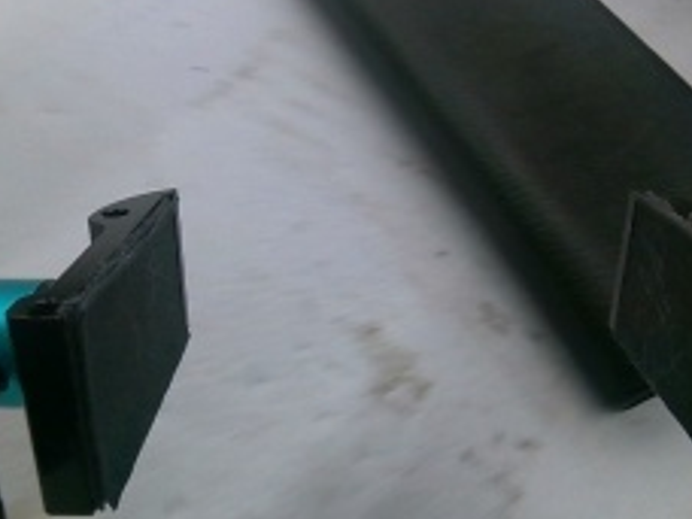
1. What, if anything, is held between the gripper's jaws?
Nothing
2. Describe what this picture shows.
Two black gripper jaws are open above a stained, whitish surface, with a large, blurry, dark straight-edged object lying at the upper right.
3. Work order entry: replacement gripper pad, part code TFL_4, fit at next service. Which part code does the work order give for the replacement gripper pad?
TFL_4
4. Of pixel (x=660, y=317) and pixel (x=623, y=213), which has the smaller depth?
Pixel (x=660, y=317).
5. Please compare pixel (x=672, y=393) and pixel (x=644, y=156) and say which is nearer to the camera.
Pixel (x=672, y=393).
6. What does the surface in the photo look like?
It is a whitish surface with brownish stains and smudges.
7. Estimate the camera's range to pixel (x=654, y=256).
10 centimeters.
8. Estimate depth: the spot seen at (x=563, y=119).
18 centimeters.
